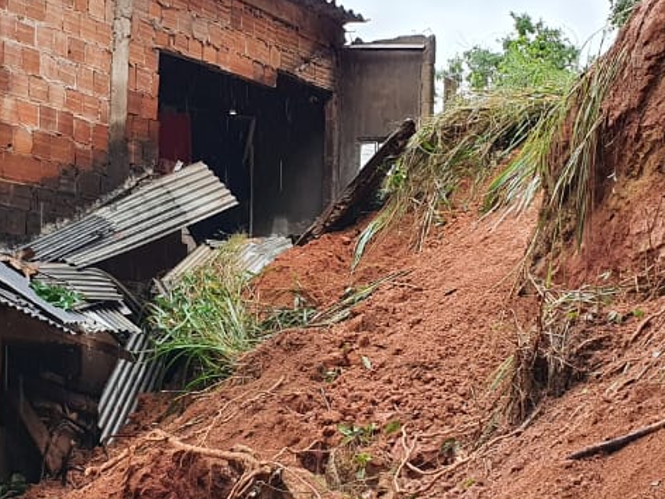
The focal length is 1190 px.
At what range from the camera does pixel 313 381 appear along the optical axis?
296 inches

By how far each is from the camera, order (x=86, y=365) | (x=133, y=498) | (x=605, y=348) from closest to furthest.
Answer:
(x=605, y=348) < (x=133, y=498) < (x=86, y=365)

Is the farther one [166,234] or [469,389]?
[166,234]

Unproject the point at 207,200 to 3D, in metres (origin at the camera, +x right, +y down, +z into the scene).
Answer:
(-1.09, -0.42, 10.75)

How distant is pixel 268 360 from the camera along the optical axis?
8.15m

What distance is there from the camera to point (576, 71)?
1058cm

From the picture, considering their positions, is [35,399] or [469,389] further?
[35,399]

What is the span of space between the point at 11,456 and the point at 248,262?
2429mm

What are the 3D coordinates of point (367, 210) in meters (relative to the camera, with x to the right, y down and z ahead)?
(0.32, -0.34, 10.75)

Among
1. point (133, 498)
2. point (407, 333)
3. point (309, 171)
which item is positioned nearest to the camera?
point (133, 498)

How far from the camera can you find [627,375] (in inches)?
187

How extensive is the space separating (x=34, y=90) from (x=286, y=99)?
4.21 m

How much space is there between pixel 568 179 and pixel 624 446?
2818 millimetres

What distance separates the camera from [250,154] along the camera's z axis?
47.4ft

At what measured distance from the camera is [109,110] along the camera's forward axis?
36.1ft

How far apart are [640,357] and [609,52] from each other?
2559 millimetres

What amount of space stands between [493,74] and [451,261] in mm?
3805

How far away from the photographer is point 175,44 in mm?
11771

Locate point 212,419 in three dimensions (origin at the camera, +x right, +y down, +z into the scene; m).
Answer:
(-0.77, 1.09, 7.64)

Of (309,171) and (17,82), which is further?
(309,171)

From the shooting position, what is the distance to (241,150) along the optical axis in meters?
14.5

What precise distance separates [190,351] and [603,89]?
379cm

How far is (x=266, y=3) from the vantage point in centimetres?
1296
